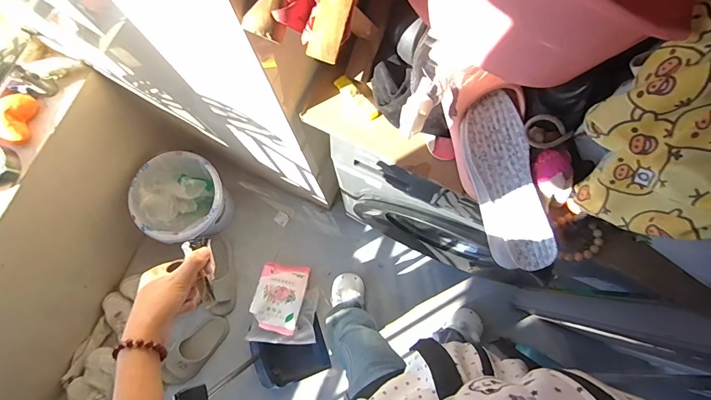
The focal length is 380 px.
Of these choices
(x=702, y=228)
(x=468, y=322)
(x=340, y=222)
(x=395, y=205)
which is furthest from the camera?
(x=340, y=222)

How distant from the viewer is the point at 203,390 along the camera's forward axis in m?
0.398

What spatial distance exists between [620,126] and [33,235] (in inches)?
54.20

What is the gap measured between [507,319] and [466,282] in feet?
0.607

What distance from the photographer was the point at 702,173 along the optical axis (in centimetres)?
34.6

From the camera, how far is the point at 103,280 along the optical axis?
1.302 meters

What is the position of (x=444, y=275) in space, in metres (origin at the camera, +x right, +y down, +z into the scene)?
(0.312, 0.266, 1.328)

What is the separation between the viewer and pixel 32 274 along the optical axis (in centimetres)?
111.3

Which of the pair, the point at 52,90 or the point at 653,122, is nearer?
the point at 653,122

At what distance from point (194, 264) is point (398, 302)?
1.001 meters

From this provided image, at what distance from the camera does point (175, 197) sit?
1.141 meters

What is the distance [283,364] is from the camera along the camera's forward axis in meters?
1.234

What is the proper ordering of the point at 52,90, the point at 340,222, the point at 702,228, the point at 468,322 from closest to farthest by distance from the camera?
the point at 702,228 < the point at 52,90 < the point at 468,322 < the point at 340,222

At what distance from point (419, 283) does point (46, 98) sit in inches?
45.97

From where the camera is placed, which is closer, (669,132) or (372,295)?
(669,132)

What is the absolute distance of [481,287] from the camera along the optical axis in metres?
1.320

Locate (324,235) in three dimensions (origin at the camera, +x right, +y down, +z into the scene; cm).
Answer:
(-11.2, 12.9, 135.9)

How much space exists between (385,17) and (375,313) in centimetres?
103.5

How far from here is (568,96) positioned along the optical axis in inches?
18.91

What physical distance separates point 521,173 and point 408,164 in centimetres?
15.5

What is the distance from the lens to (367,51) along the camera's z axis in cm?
56.3

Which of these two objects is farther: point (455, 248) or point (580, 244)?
point (455, 248)

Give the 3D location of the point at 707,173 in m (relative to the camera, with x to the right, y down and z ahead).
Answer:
(0.319, -0.024, 0.343)
